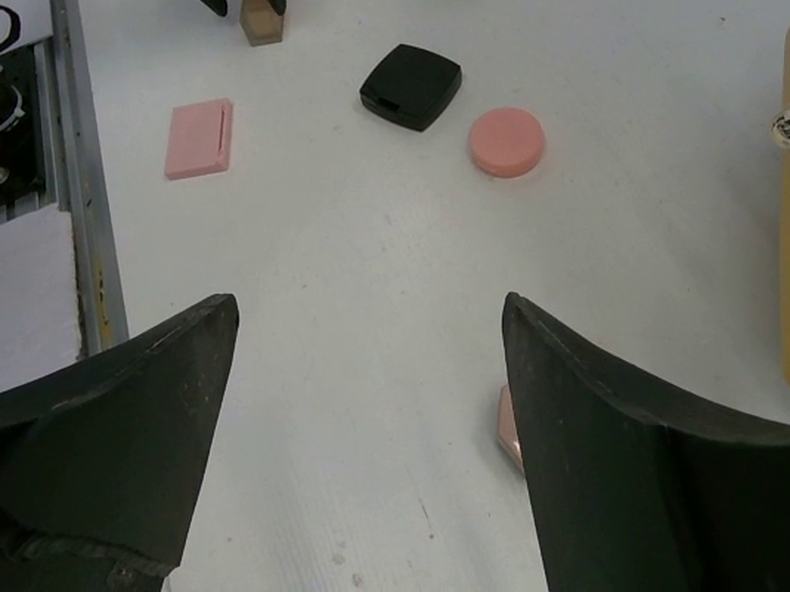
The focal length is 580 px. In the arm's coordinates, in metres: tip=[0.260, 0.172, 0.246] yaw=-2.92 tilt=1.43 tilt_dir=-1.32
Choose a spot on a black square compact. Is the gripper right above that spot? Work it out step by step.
Black square compact: pixel (411, 87)
Where the gripper would land: (436, 471)
Gap right in the image: about -0.010 m
Gap up in the image: about 0.286 m
Image right, in the arm's axes = (cos(yaw), sin(yaw)) = (cos(-2.92), sin(-2.92)) = (-0.976, -0.220)
Image up, in the arm's axes = (-sin(yaw), cos(yaw)) = (0.220, -0.976)
Move = gap right * image right + gap up * image up = -0.010 * (-0.976, -0.220) + 0.286 * (0.220, -0.976) = (0.073, -0.277) m
New position = tip + move = (0.260, 0.172) + (0.073, -0.277) = (0.333, -0.105) m
Length of the move = sqrt(0.073^2 + (-0.277)^2) = 0.286 m
Lined up (within 0.02 m)? 0.286 >= 0.02, so no
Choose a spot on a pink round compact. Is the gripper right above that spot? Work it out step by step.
Pink round compact: pixel (507, 143)
Where the gripper would land: (436, 471)
Gap right in the image: about 0.061 m
Gap up in the image: about 0.224 m
Image right, in the arm's axes = (cos(yaw), sin(yaw)) = (cos(-2.92), sin(-2.92)) = (-0.976, -0.220)
Image up, in the arm's axes = (-sin(yaw), cos(yaw)) = (0.220, -0.976)
Move = gap right * image right + gap up * image up = 0.061 * (-0.976, -0.220) + 0.224 * (0.220, -0.976) = (-0.010, -0.232) m
New position = tip + move = (0.260, 0.172) + (-0.010, -0.232) = (0.250, -0.060) m
Length of the move = sqrt((-0.010)^2 + (-0.232)^2) = 0.232 m
Lined up (within 0.02 m)? 0.232 >= 0.02, so no
